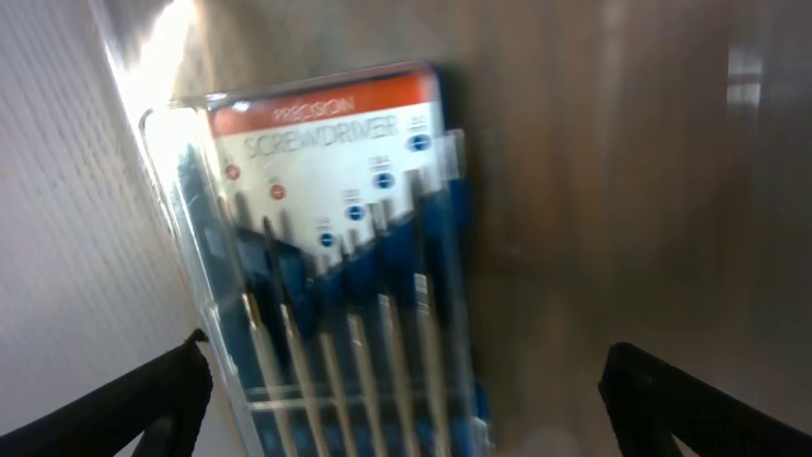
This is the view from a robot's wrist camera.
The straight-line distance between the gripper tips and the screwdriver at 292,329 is 41 mm.
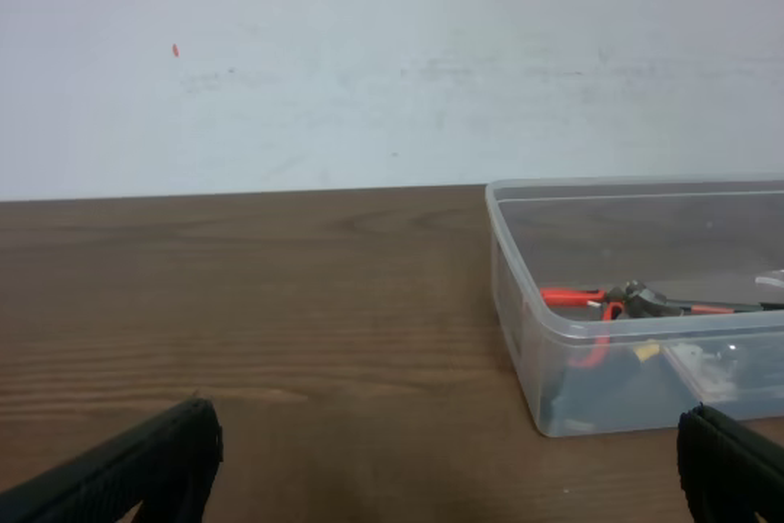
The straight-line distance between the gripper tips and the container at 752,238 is 445 mm.
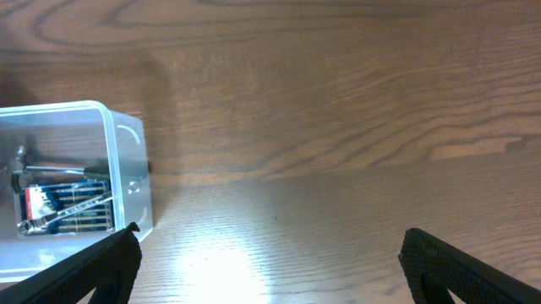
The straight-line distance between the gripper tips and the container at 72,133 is 409 mm.
